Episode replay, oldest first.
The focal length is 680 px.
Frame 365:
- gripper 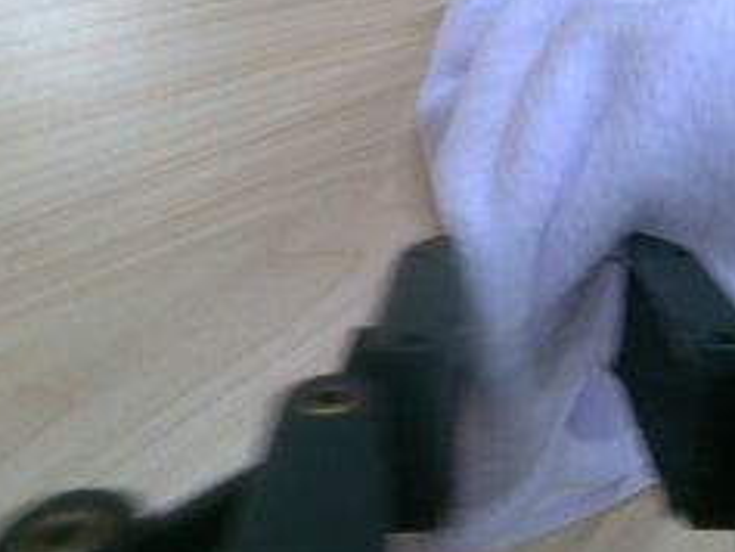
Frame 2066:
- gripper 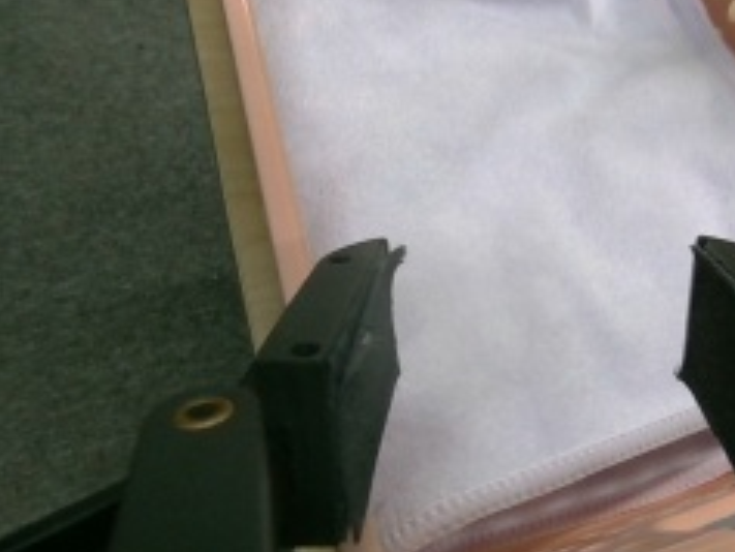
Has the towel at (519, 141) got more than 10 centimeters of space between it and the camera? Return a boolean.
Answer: true
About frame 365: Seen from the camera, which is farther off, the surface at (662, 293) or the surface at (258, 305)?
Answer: the surface at (258, 305)
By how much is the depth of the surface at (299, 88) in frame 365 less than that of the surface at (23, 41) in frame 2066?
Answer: 84.6 centimeters
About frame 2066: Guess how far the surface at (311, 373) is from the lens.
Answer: 7.2 centimeters
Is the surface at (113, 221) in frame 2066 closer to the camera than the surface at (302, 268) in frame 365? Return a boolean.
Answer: false
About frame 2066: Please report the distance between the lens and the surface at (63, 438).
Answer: 85.2 centimeters
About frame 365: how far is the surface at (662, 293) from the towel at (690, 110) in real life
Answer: 2.8 centimeters
